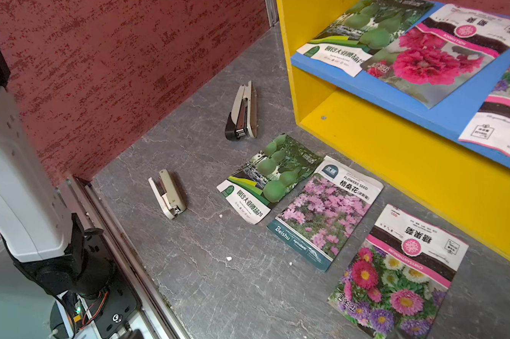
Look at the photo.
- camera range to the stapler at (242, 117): 22 inches.
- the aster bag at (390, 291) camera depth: 13 inches.
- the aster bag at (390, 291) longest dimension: 7 inches.
